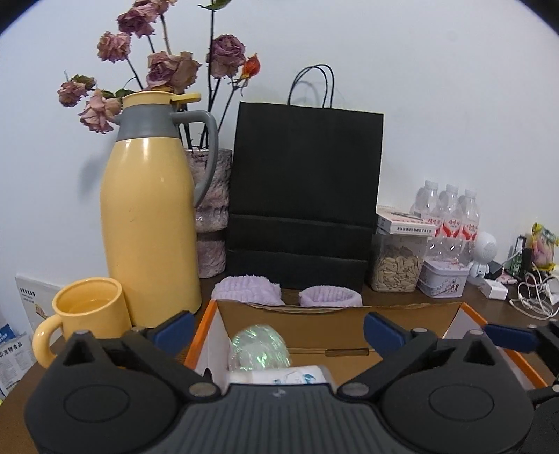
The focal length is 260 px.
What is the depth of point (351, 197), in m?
0.414
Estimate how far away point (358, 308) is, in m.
0.277
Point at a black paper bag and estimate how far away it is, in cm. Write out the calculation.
Pixel: (305, 170)
Edge pixels: (230, 192), (376, 202)
Size in pixels = sqrt((376 - 230)^2 + (202 - 192)^2) = 146 px
True size ≈ 24.7 cm
Depth = focal length * true size / size in pixels = 260 * 24.7 / 146 = 44.0 cm
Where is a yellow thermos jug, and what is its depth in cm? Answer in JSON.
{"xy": [150, 196], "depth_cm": 26.9}
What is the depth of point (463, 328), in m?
0.267
